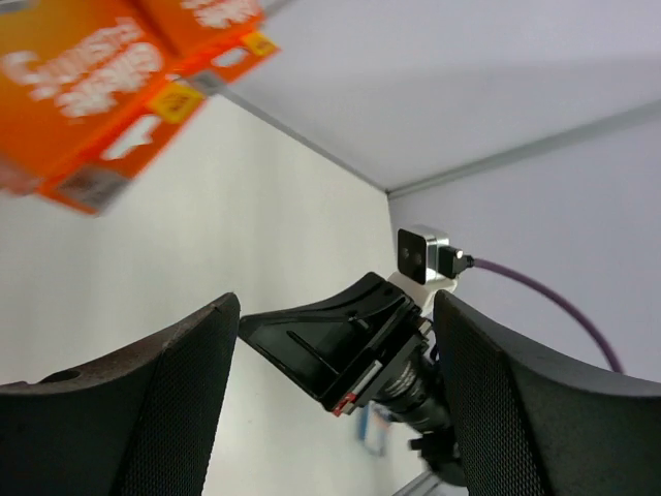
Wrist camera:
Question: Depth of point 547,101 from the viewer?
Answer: About 31.6 inches.

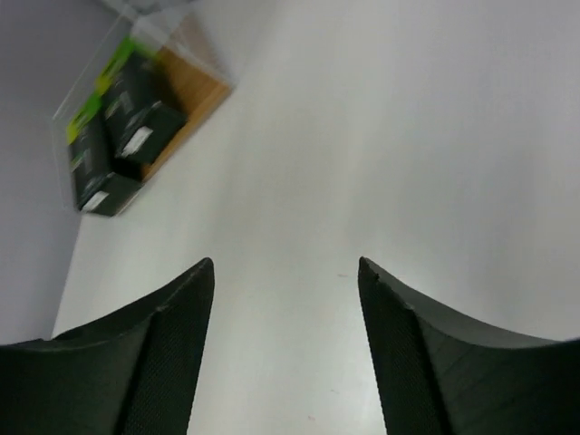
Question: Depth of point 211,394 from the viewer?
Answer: About 16.1 inches.

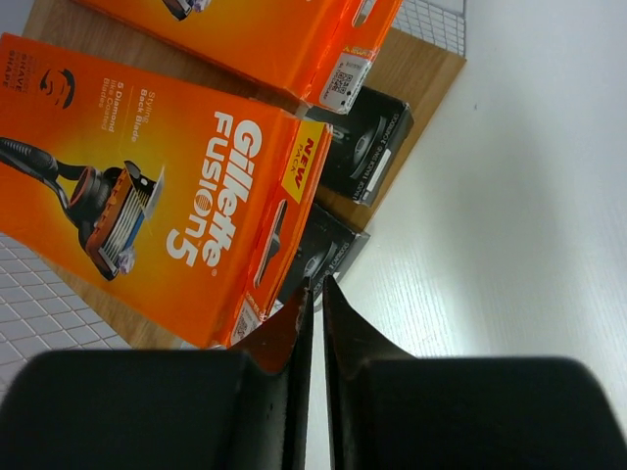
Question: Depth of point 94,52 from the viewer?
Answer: About 8.2 inches.

